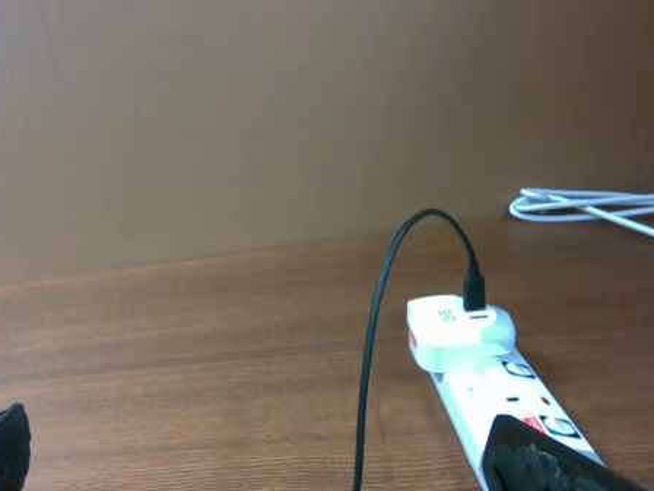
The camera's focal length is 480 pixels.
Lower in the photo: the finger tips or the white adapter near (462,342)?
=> The finger tips.
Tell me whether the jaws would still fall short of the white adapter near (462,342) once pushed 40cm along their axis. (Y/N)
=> N.
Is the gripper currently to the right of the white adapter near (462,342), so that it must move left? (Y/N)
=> N.
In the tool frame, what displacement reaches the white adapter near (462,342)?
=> 13.8cm to the right; 11.3cm down; 20.0cm forward.
